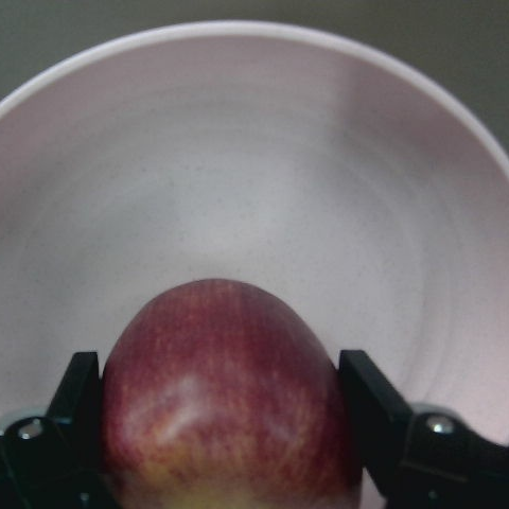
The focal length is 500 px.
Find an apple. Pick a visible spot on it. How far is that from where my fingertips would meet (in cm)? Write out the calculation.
Where the fingertips would meet: pixel (218, 373), depth ≈ 15.9 cm
Apple: pixel (224, 413), depth ≈ 10.5 cm
Ahead = object depth - fingertip depth = 10.5 - 15.9 = -5.4 cm
Right of the fingertips ≈ -0.3 cm
Down from the fingertips ≈ -0.5 cm
Distance = √(ahead² + right² + down²) = √((-5.4)² + (-0.3)² + (-0.5)²) = 5.4 cm
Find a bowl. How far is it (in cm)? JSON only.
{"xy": [281, 158], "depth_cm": 14.7}
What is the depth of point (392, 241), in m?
0.156
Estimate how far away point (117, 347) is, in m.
0.137
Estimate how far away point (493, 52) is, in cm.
14.4
